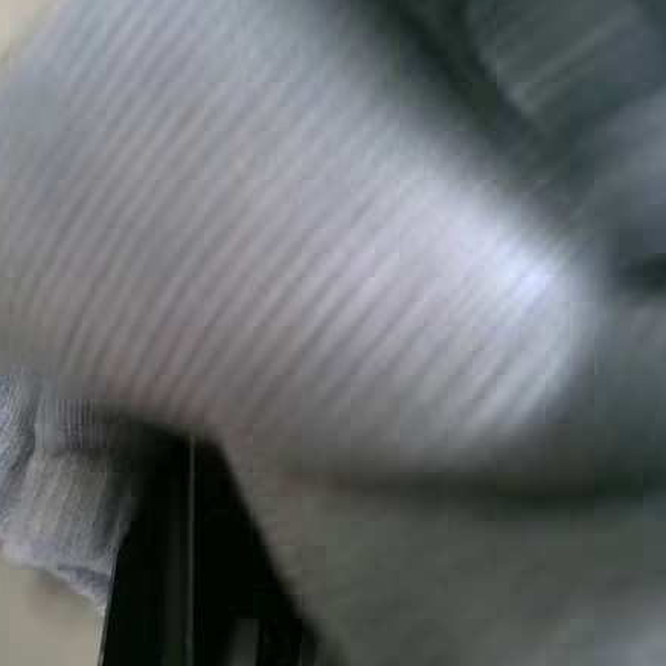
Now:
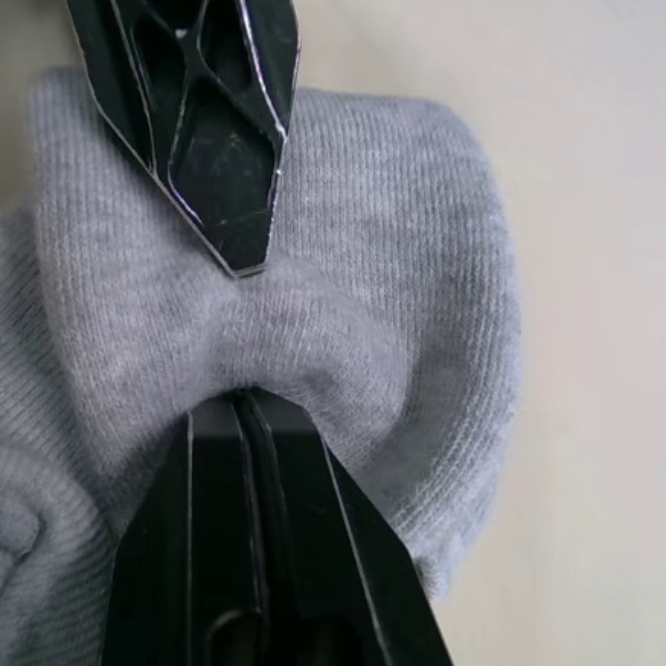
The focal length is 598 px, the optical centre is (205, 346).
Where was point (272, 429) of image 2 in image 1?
out of view
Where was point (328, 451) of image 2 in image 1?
out of view
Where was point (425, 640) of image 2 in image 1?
on the gripper
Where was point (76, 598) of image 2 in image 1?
out of view
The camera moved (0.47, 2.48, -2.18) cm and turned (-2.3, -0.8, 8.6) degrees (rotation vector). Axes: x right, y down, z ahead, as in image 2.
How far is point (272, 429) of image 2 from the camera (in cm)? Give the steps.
Same point in image 1: out of view, so can't triangulate
Estimated depth ≈ 7.2 cm
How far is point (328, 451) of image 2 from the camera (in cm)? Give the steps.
Same point in image 1: out of view, so can't triangulate
Estimated depth ≈ 7.2 cm
